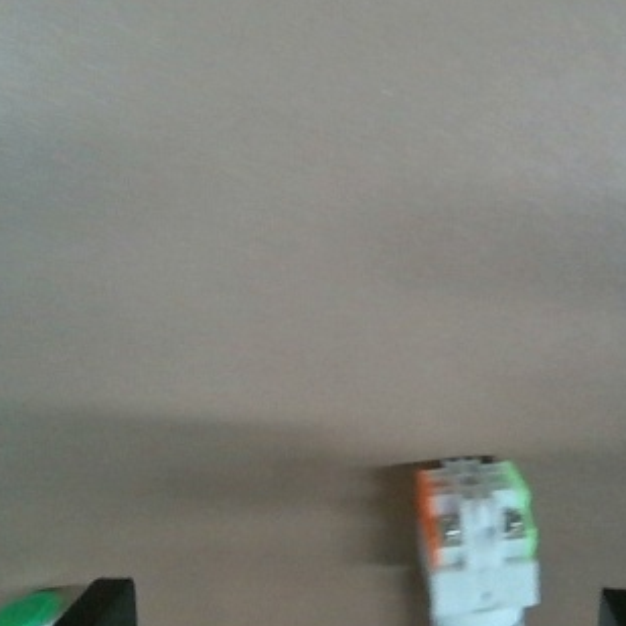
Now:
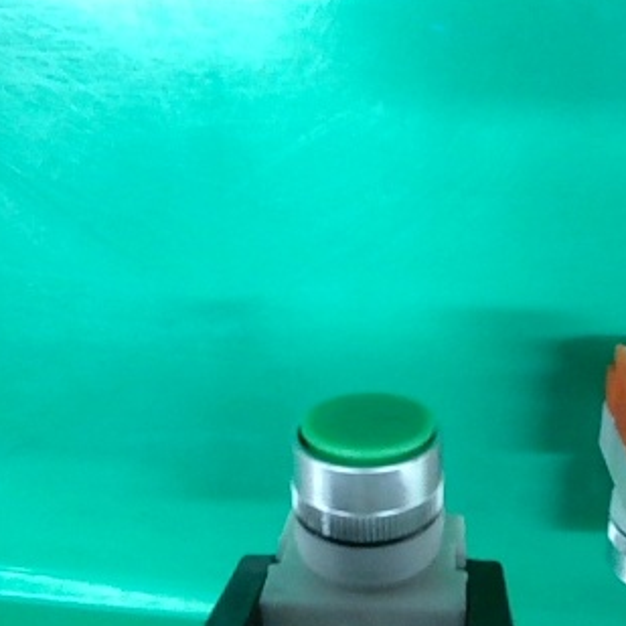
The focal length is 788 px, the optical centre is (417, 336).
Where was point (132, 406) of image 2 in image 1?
out of view
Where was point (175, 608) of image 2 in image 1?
out of view
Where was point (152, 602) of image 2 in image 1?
out of view
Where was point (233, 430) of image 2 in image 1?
out of view
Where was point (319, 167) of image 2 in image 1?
out of view
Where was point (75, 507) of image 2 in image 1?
out of view
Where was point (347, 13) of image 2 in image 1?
out of view
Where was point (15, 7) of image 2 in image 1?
out of view
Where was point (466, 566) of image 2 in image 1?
on the gripper
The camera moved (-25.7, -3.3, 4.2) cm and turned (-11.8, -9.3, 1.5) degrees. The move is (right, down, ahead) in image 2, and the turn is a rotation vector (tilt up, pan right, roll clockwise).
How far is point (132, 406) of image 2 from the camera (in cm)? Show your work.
Same point in image 1: out of view, so can't triangulate
Estimated depth ~ 22.4 cm
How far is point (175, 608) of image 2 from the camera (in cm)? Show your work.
Same point in image 1: out of view, so can't triangulate
Estimated depth ~ 25.5 cm
